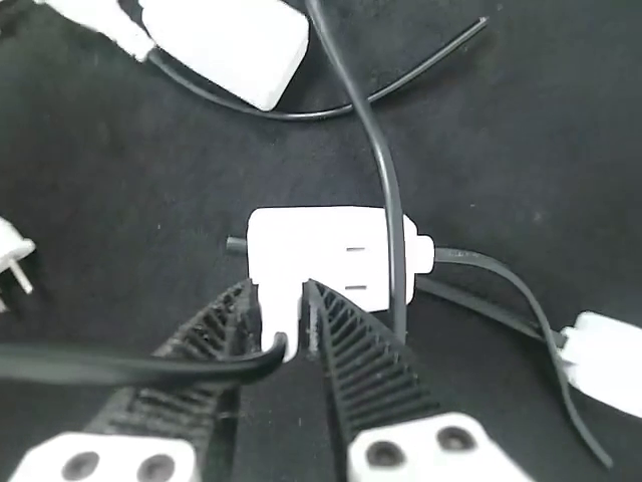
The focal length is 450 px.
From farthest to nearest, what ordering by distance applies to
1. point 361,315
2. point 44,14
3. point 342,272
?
point 44,14 > point 342,272 > point 361,315

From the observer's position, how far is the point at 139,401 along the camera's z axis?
0.085 meters

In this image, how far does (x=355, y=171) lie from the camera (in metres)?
0.170

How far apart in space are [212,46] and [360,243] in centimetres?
7.8

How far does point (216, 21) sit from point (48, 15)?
0.217ft

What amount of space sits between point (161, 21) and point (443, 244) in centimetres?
12.4

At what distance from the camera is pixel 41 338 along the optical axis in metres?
0.171

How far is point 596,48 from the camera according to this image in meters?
0.168

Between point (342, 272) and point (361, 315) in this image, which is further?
point (342, 272)

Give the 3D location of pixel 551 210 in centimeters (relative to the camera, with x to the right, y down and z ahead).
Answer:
(8.9, -0.9, 17.3)

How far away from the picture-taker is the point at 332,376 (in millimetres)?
96

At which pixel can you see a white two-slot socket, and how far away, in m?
(331, 256), 0.139 m

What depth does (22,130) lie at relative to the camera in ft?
0.539

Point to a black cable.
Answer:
(121, 365)

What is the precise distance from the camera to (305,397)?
176mm

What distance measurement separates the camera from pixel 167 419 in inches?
3.23

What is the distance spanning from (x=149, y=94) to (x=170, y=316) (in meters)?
0.082

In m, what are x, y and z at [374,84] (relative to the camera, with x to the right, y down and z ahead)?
(0.022, -0.055, 0.167)
